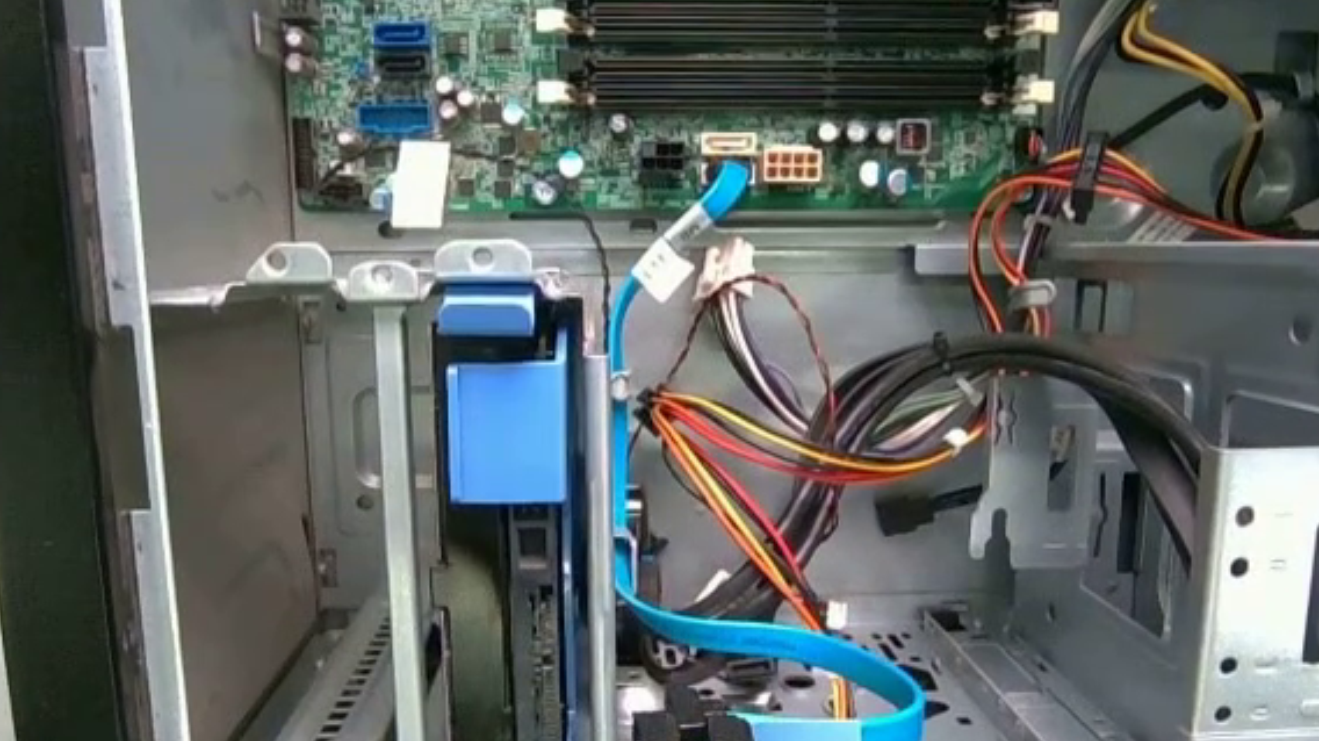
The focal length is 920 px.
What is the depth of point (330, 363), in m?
0.32
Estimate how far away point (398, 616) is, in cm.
17.6
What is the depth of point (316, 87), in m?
0.29
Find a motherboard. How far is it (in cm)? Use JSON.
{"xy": [604, 15], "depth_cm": 28.3}
